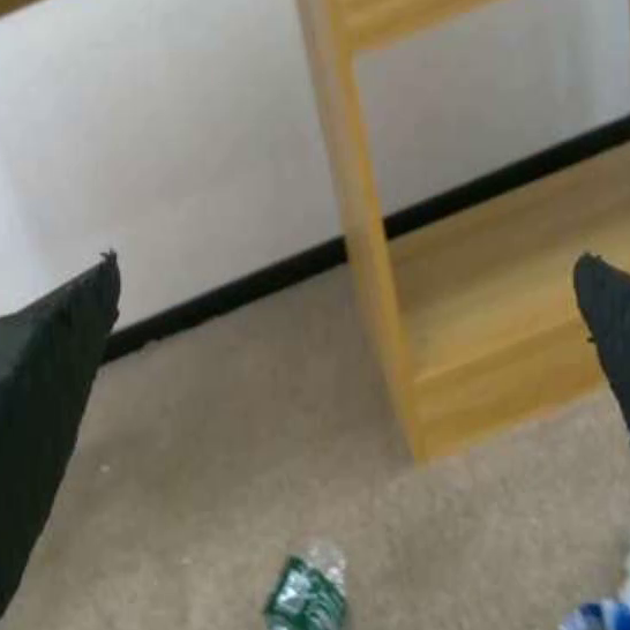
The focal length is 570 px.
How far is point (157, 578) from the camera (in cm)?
70.7
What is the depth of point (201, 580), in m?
0.679
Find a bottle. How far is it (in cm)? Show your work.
Pixel: (306, 593)
Edges: (269, 597), (347, 593)
Size in the image = √((347 - 269)² + (597 - 593)²) = 78 px
Physical size ≈ 7.7 cm
Distance = focal length · physical size / size in the image = 570 · 7.7 / 78 = 56.3 cm
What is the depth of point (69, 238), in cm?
121.0
